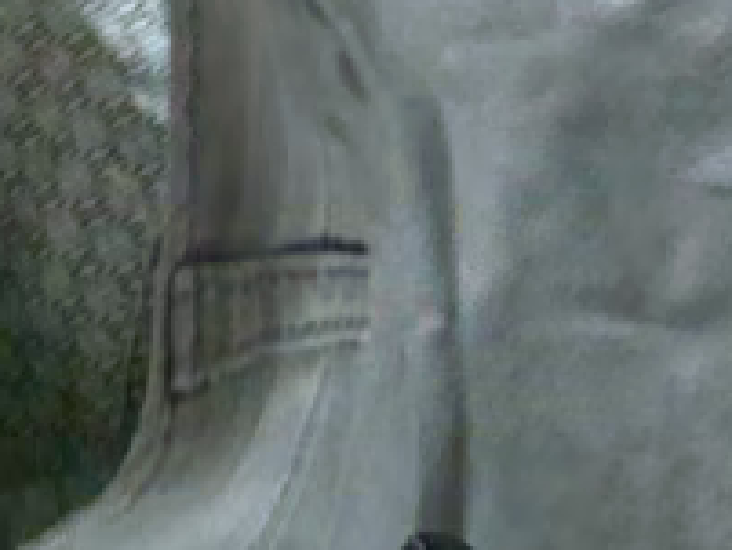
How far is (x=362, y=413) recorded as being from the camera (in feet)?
0.730

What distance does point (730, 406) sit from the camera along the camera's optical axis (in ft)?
0.758

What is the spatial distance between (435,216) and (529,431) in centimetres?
4.5

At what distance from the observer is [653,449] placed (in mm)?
234

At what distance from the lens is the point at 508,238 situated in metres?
0.228

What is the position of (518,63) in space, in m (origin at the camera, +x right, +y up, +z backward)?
(0.026, 0.038, -0.219)

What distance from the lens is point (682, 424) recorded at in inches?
9.16

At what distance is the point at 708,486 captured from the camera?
0.234m

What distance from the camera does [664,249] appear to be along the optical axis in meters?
0.228

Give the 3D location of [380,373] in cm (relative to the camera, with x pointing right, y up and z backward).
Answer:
(0.2, -1.8, -22.4)

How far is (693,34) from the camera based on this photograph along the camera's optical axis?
219 millimetres

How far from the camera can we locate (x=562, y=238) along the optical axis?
22.9 centimetres

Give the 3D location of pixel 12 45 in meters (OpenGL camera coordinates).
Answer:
(-0.052, 0.034, -0.166)
